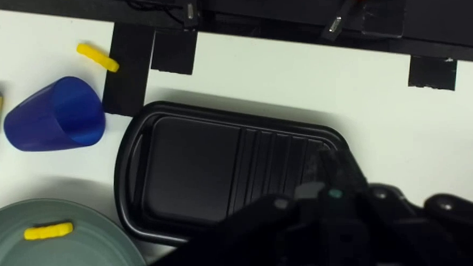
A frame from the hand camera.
Input: Assuming x increases rightward, does the grey plate at (82, 264) have a smaller x-coordinate than the image's centre pixel?
Output: yes
Input: Imagine arms parked at each side of the frame. Which arm, left or right, would need to stretch less to reach the grey plate at (82, 264)?
Output: left
